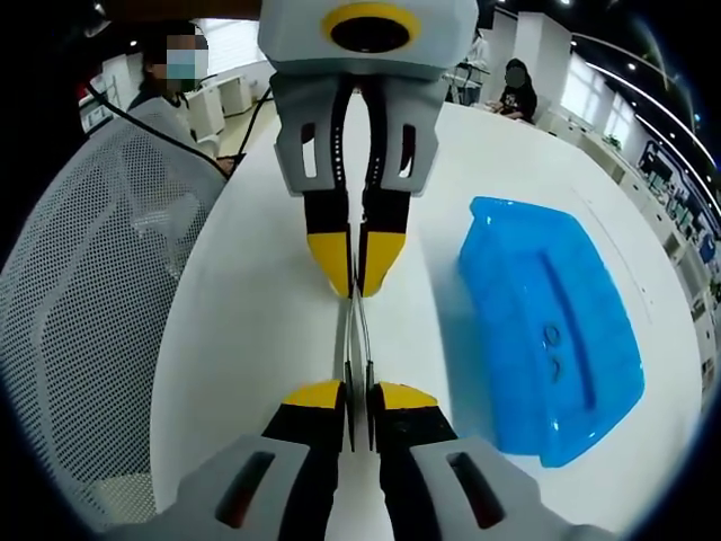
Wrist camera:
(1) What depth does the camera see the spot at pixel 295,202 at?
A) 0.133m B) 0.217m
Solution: B
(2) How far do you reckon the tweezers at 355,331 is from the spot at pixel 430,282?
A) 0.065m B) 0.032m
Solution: A
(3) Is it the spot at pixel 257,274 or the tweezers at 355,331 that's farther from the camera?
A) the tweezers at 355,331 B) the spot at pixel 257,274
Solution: B
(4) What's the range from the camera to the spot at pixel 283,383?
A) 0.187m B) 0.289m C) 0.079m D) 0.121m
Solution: D
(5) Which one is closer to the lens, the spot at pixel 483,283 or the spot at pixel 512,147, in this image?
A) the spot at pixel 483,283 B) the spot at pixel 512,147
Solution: A
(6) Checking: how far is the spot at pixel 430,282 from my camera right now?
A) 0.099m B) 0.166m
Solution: B
